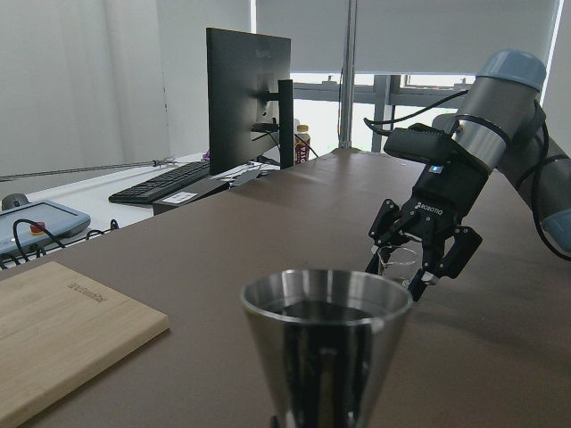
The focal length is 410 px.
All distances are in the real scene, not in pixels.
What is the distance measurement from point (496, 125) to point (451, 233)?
5.40 inches

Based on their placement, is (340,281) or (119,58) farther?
(119,58)

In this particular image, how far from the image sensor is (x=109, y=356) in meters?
0.408

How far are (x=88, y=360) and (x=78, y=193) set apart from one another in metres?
0.998

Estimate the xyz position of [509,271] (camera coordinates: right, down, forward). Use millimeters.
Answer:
(321, 79, 594)

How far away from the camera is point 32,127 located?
241.3 centimetres

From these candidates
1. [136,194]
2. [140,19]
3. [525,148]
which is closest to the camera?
[525,148]

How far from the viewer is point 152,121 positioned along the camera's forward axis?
2.391m

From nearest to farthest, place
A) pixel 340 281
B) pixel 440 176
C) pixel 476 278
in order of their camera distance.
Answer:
pixel 340 281, pixel 440 176, pixel 476 278

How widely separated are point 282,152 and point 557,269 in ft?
2.444

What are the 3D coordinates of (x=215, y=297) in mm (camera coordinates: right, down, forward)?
(-90, 104, 531)

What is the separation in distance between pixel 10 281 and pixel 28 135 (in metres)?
2.257

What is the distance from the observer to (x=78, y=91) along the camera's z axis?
2.525 meters

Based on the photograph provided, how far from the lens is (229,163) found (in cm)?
101.5

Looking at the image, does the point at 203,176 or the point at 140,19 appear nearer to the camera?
the point at 203,176

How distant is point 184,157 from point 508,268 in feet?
4.600

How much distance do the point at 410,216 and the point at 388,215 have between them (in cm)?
3.1

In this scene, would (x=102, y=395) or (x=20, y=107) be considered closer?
(x=102, y=395)

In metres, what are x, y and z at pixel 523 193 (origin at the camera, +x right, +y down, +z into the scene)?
(0.323, -0.032, 0.564)

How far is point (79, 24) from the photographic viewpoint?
7.681 feet

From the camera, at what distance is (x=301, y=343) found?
3.89 inches

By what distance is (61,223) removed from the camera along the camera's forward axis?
3.156ft

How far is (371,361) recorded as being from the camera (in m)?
0.102
